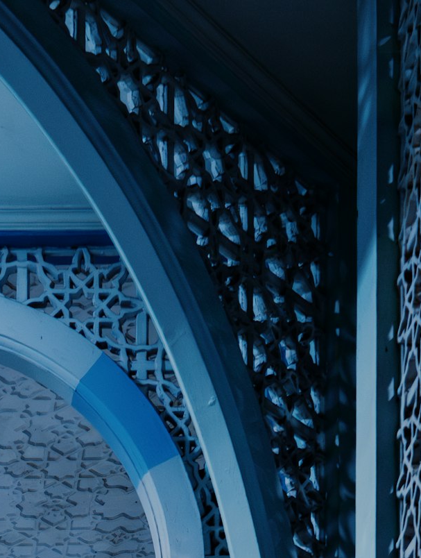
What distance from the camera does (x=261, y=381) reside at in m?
2.96

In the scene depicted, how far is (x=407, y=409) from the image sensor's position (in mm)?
2379

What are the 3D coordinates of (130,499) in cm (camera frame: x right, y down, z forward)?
(-39, 107, 636)

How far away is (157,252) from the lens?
289 centimetres

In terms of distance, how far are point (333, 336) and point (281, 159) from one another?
51cm

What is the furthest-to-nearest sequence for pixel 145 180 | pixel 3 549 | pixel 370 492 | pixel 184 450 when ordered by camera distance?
1. pixel 3 549
2. pixel 184 450
3. pixel 145 180
4. pixel 370 492

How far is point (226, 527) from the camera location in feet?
9.31

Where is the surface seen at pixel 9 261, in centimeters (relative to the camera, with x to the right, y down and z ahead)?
(-70, -6, 458)

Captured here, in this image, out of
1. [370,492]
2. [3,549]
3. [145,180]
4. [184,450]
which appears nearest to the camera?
[370,492]

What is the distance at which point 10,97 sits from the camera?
411 cm

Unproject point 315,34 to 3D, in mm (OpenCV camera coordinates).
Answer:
(262, -612, 3323)

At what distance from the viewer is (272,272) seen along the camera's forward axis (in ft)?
10.5

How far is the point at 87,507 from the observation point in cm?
645

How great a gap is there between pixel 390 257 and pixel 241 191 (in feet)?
2.44

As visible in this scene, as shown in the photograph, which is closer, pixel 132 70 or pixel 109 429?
pixel 132 70

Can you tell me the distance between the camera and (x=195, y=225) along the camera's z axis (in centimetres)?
301

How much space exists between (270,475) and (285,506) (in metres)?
0.08

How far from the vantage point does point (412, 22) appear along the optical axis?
2655mm

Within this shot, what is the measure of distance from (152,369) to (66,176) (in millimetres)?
722

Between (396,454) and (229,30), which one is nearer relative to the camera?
(396,454)

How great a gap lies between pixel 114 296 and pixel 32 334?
33 centimetres

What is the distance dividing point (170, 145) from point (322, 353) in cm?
64

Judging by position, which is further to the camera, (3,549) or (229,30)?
(3,549)
